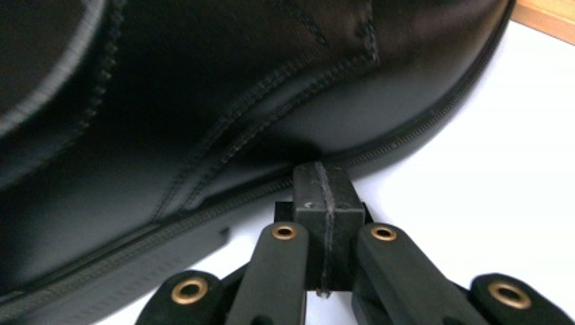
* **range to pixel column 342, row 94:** 10 centimeters.
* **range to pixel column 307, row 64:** 9 centimeters.
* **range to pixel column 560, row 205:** 12 centimeters.
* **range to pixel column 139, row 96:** 7 centimeters.
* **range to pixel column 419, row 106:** 13 centimeters.
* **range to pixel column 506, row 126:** 14 centimeters.
